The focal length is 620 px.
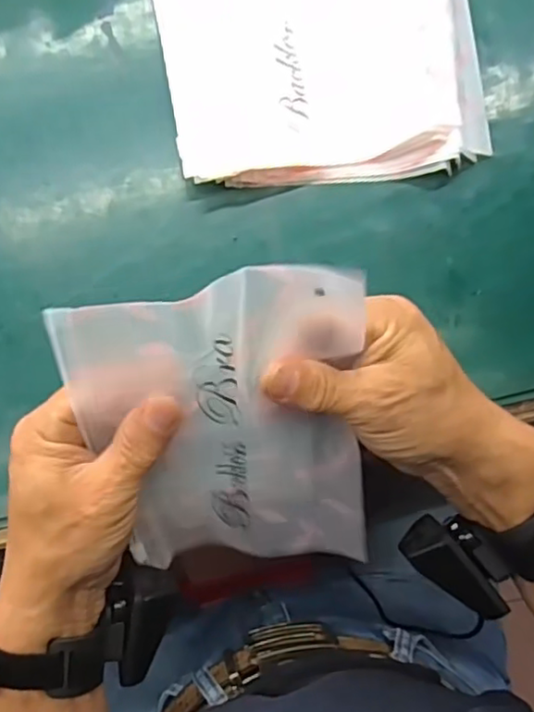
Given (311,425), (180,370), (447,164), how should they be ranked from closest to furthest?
1. (180,370)
2. (311,425)
3. (447,164)

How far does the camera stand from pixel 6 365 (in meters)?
0.39

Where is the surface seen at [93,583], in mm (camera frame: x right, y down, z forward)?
(-89, 117, 301)

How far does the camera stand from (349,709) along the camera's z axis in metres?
0.31

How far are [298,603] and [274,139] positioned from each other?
37.1 cm

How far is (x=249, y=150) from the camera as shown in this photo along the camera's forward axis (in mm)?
429

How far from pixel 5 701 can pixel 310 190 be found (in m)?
0.36

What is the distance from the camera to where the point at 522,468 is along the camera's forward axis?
319 mm

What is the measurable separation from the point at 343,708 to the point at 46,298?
12.00 inches

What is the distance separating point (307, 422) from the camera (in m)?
0.34

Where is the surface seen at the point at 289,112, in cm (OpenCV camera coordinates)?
(1.2, -15.3, 44.1)

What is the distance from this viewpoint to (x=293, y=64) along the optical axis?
449 millimetres

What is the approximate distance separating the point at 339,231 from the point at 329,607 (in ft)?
1.03

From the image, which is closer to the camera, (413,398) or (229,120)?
(413,398)

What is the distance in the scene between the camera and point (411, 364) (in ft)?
1.01

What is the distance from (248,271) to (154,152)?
0.18 meters

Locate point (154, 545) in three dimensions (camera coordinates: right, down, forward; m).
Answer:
(-0.069, 0.117, 0.365)

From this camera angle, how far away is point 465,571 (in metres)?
0.35

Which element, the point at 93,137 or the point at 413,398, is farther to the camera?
the point at 93,137

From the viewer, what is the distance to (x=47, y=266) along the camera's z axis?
0.41 meters

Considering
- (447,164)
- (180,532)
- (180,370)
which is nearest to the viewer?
(180,370)

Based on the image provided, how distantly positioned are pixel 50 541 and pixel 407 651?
29.0 centimetres
